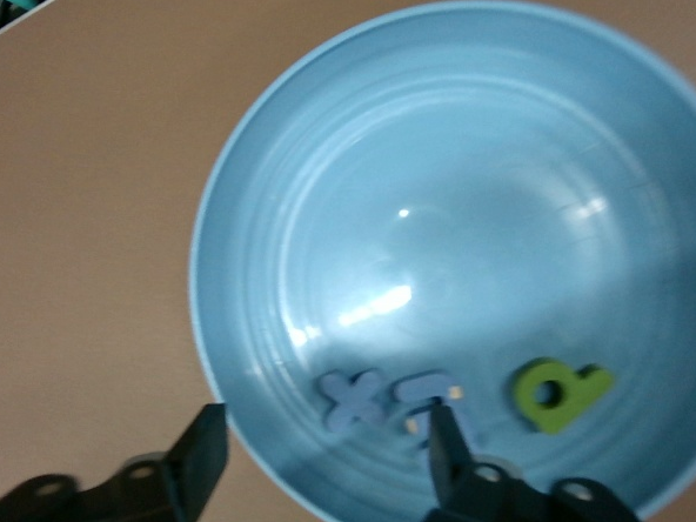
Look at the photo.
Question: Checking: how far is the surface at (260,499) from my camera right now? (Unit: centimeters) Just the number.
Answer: 20.3

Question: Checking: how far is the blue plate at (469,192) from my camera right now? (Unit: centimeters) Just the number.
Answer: 18.2

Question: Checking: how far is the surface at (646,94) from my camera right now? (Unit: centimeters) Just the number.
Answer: 15.2

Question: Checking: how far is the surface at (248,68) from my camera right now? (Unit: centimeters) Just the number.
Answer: 20.9

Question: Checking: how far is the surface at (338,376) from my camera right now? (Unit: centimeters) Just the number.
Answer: 18.8

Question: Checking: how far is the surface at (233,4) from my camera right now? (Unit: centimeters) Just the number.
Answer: 21.1

